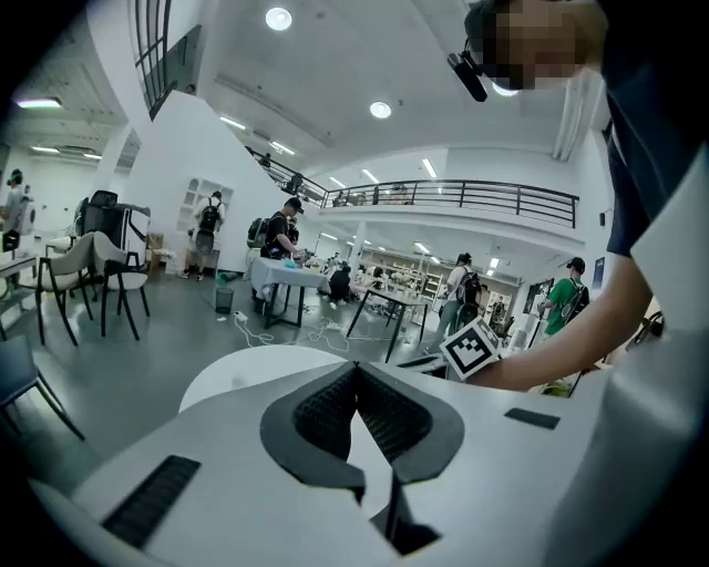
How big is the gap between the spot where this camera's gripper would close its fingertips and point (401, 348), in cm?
274.9

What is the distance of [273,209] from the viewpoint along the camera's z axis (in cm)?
413.7

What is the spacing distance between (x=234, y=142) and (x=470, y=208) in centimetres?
583.1

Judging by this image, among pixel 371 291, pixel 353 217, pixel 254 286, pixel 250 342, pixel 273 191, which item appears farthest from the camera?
pixel 353 217

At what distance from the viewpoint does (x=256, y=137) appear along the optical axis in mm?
6034

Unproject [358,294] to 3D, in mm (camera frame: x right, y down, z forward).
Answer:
(121, 401, 5045)

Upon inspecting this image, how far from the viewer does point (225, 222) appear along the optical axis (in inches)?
125.33

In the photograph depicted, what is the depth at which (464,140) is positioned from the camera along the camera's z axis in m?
3.668

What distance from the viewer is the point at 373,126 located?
15.348 feet

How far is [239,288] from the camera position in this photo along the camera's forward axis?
2.941 meters

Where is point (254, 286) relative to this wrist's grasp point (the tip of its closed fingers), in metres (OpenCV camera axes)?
(-1.192, 0.012, 1.710)

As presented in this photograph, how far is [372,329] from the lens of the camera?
3016mm

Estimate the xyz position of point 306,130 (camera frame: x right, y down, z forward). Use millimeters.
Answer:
(-2018, -6350, 5518)

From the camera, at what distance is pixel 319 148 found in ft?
21.809

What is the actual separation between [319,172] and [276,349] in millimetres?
9569

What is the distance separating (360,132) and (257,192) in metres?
4.544

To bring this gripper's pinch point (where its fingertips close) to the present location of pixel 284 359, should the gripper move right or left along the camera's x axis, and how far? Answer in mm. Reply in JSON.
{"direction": "left", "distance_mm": 228}

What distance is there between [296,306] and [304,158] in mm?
8598

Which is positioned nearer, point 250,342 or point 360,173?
point 250,342

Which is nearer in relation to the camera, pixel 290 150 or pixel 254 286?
pixel 254 286

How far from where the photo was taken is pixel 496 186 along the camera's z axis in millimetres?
3278

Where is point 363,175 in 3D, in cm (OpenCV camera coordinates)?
(50.6, -558.9, 805.5)

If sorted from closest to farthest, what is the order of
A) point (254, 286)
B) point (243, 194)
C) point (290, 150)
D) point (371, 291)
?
point (254, 286)
point (371, 291)
point (243, 194)
point (290, 150)

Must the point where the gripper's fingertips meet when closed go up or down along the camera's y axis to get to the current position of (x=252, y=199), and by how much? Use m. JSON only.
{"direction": "up", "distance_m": 2.053}

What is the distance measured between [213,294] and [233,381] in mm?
2826

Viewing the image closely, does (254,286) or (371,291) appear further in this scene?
(371,291)

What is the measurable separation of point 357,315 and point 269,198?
12.695ft
